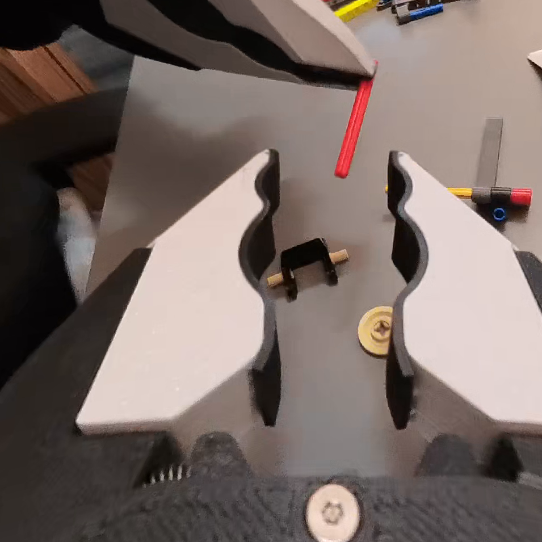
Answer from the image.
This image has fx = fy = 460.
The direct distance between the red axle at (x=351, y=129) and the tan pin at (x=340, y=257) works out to 7.7 cm.
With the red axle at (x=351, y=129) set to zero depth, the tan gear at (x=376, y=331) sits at 4.5 cm.
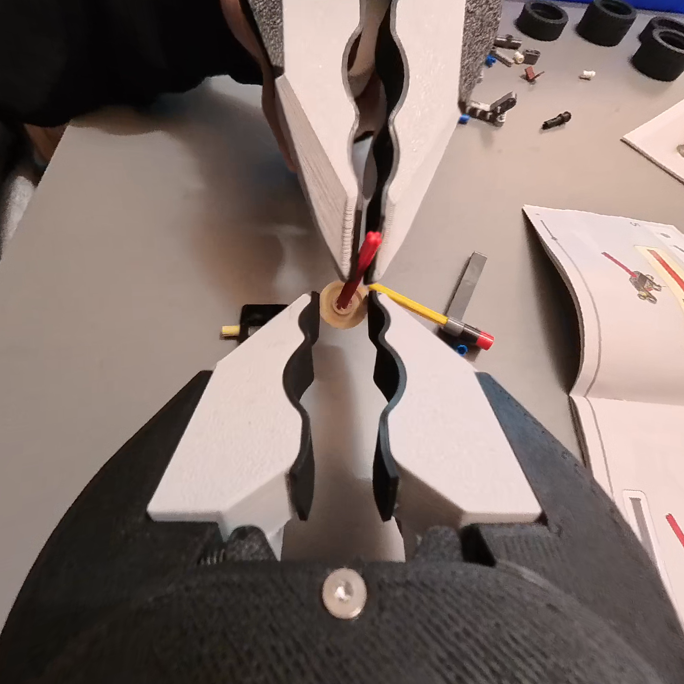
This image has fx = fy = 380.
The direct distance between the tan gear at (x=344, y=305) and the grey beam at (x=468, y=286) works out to 8.5 cm.
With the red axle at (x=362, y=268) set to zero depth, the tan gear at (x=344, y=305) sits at 2.4 cm.
